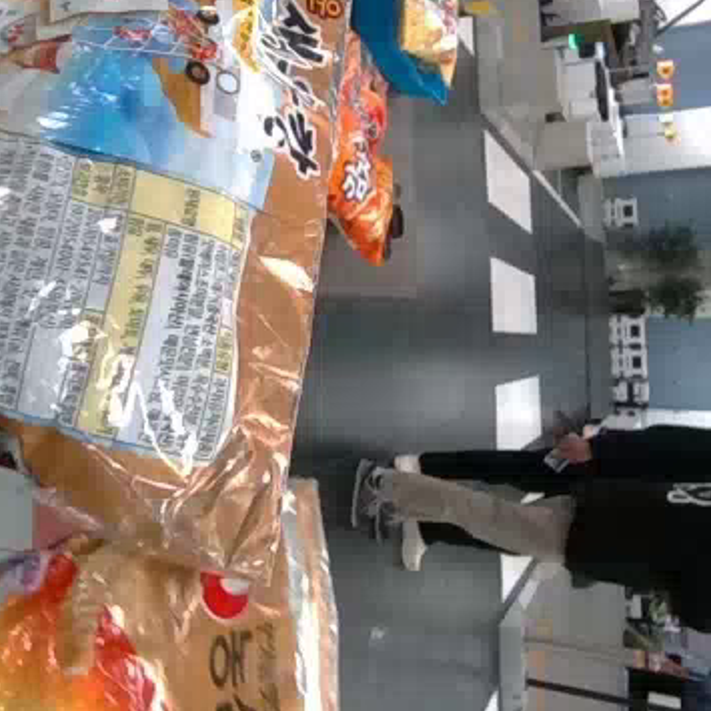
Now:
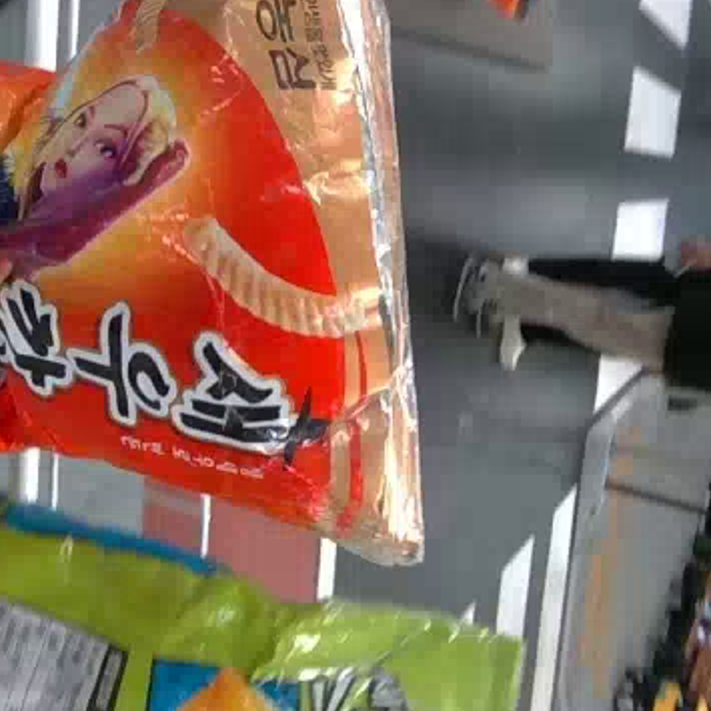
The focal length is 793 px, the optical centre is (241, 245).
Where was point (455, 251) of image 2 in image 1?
[345, 457]
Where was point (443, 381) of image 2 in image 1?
[349, 592]
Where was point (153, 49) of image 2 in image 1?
moved
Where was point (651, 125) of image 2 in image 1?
[513, 308]
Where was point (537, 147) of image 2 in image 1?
[413, 340]
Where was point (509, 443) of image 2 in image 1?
[424, 652]
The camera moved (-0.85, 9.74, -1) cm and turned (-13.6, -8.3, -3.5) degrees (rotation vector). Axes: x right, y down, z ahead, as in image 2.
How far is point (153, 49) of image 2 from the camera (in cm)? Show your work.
Match in image 1: it moved, so can't triangulate
Depth ≈ 17.9 cm
